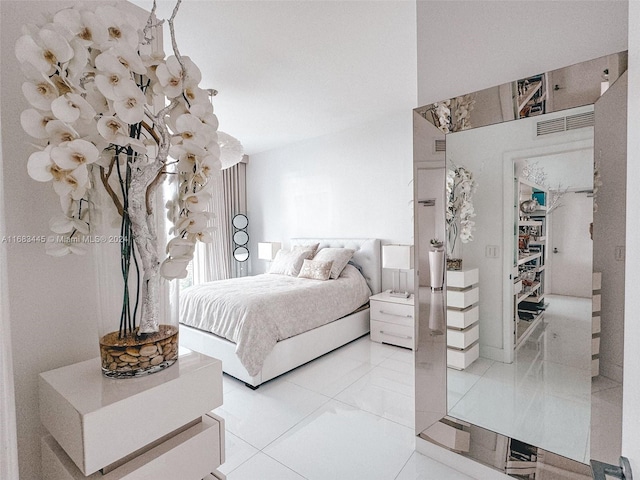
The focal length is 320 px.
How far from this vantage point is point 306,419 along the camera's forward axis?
7.21 ft

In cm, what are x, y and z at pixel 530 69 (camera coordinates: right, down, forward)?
(95, -77, 146)

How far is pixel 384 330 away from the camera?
11.8 feet

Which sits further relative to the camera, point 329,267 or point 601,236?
point 329,267

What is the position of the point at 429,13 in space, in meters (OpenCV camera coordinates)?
(0.59, -1.22, 1.74)

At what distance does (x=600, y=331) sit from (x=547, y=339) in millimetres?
213

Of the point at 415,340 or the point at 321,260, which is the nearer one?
the point at 415,340

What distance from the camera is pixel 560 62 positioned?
1.38 metres

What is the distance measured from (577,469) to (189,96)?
197 centimetres

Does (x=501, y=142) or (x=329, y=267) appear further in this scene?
(x=329, y=267)

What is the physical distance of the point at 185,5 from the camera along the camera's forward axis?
1994mm

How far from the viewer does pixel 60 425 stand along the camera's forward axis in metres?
0.75

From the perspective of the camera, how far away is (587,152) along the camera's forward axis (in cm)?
129

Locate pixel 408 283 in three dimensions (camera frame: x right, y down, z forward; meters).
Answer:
(1.09, 0.54, 3.99)

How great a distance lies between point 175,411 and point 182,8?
228 cm

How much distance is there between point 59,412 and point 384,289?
3.78 metres

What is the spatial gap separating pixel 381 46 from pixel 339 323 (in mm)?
2571

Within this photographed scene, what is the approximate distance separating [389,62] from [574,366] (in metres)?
2.47

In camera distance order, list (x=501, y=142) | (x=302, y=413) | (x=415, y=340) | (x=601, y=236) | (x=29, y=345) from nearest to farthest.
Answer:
(x=29, y=345)
(x=601, y=236)
(x=501, y=142)
(x=415, y=340)
(x=302, y=413)

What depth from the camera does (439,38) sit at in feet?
5.63

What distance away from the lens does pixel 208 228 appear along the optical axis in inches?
32.3

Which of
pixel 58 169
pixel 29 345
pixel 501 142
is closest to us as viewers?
pixel 58 169

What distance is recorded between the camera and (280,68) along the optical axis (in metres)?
2.77
